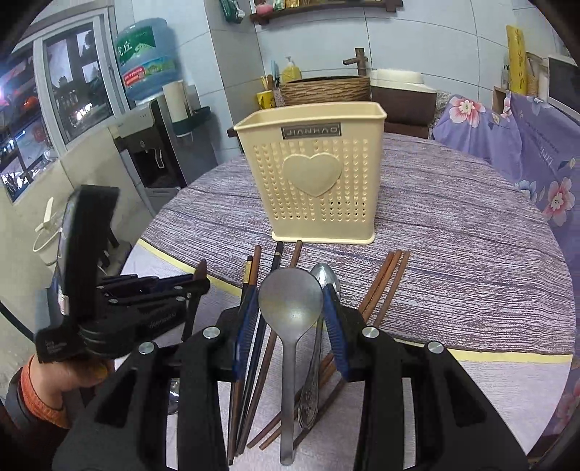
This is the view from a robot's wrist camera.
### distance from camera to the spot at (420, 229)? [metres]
0.257 metres

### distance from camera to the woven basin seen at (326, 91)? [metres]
0.653 metres

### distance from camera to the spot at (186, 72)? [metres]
0.749 metres

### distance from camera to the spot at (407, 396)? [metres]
0.129 metres

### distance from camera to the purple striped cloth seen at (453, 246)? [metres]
0.226 metres

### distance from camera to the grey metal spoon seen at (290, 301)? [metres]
0.124 metres

